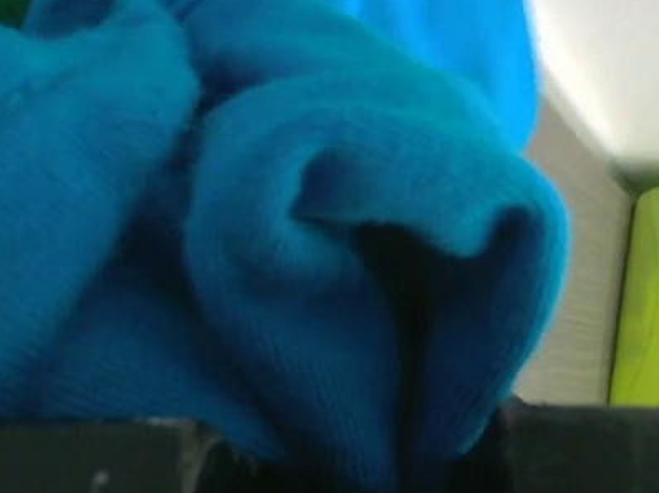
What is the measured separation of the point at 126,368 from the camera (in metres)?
0.07

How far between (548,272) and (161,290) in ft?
0.14

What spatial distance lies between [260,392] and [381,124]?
0.03 metres

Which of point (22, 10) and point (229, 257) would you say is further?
point (22, 10)

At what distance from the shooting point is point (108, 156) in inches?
2.88

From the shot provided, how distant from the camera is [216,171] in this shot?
0.07 meters

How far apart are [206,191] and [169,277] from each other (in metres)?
0.01

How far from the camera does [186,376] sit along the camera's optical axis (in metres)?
0.07

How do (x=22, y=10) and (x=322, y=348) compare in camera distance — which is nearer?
(x=322, y=348)

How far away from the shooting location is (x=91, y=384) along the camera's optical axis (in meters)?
0.07

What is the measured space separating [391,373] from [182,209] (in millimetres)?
30

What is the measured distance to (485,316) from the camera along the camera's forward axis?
0.229 ft

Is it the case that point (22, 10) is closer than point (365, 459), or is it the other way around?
point (365, 459)

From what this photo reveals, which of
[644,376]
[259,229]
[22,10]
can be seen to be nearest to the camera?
[259,229]

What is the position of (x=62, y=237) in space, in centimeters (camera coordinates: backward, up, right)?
(-6.8, 0.1, -2.7)

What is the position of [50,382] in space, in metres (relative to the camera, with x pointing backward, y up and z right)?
(-0.069, -0.014, -0.028)

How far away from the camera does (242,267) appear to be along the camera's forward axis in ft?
0.23

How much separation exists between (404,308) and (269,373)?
0.02 m

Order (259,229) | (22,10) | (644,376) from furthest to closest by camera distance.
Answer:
1. (644,376)
2. (22,10)
3. (259,229)

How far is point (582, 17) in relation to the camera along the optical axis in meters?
0.42

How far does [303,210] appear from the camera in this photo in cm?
7.0

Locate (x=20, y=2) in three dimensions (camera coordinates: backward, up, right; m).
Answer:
(-0.134, 0.049, -0.061)
